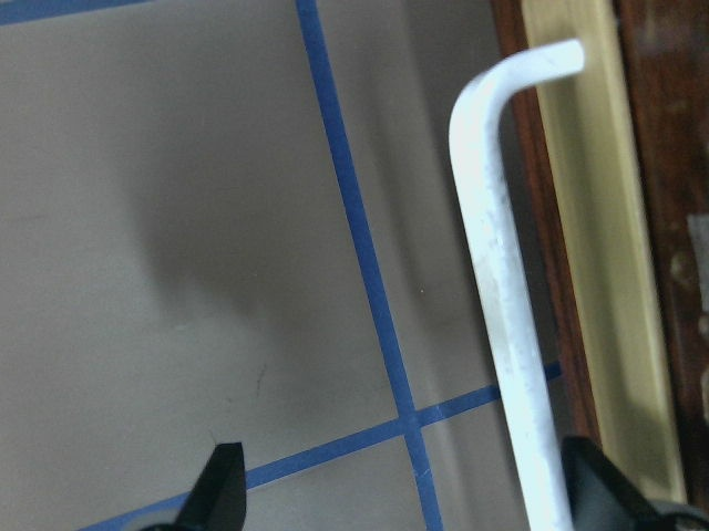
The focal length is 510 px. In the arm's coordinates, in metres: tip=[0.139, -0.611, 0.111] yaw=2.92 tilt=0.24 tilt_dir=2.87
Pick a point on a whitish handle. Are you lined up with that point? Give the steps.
Whitish handle: at (503, 310)
Going straight down, the gripper lands at: (328, 349)
Gap right in the picture ≈ 0.024 m
Gap up in the picture ≈ 0.047 m
Picture right, in the arm's axes = (cos(yaw), sin(yaw)) = (cos(2.92), sin(2.92)) = (-0.976, 0.220)
Picture up, in the arm's axes = (-sin(yaw), cos(yaw)) = (-0.220, -0.976)
Move = gap right × picture right + gap up × picture up = 0.024 × (-0.976, 0.220) + 0.047 × (-0.220, -0.976) = (-0.034, -0.041) m
New position = tip + move = (0.139, -0.611) + (-0.034, -0.041) = (0.105, -0.652) m
Length of the move = √((-0.034)² + (-0.041)²) = 0.053 m
Lined up (within 0.02 m)? 0.053 ≥ 0.02, so no
